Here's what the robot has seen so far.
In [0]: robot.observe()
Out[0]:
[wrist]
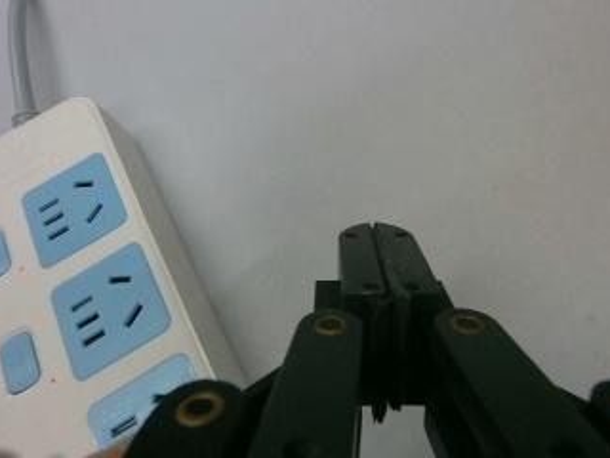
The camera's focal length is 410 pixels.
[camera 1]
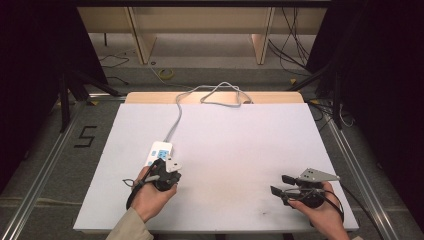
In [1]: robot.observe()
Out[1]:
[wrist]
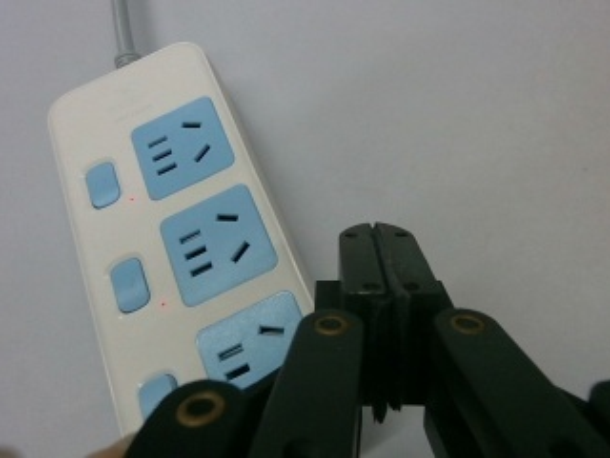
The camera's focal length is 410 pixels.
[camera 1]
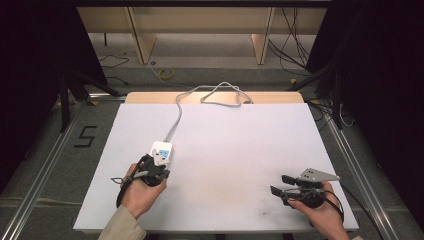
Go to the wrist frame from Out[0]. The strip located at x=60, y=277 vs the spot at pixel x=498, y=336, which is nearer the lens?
spot at pixel x=498, y=336
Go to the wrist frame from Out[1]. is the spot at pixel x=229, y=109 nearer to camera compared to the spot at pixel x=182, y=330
No
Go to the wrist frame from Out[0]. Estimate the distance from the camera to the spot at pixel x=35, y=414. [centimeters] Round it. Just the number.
13
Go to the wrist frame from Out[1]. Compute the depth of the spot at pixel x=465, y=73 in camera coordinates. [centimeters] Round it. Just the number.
18
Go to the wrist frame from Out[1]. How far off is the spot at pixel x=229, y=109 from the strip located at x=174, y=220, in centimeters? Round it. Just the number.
5
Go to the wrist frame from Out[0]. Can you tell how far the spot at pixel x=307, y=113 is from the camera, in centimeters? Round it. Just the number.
19
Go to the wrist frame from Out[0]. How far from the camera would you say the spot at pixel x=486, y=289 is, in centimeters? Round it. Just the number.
14
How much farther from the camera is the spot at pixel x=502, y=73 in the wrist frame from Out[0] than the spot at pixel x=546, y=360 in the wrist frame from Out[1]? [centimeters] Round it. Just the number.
4
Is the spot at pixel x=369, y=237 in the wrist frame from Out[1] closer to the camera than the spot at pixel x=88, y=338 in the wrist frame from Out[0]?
Yes
